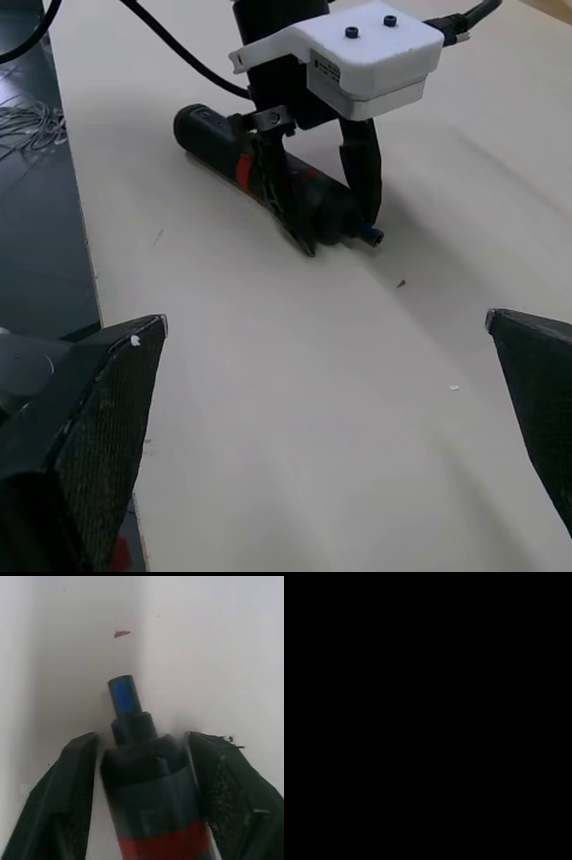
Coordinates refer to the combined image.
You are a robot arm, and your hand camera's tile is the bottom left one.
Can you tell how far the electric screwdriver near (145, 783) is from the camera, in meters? 0.078 meters.
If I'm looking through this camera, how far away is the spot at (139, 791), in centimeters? 7.8 centimeters.
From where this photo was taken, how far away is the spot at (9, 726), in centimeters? The spot at (9, 726) sits about 9.9 centimeters away.
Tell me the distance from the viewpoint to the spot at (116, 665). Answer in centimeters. About 10.2 centimeters.
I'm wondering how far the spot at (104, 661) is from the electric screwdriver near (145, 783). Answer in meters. Roughly 0.056 meters in a straight line.
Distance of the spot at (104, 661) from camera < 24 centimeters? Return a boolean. true
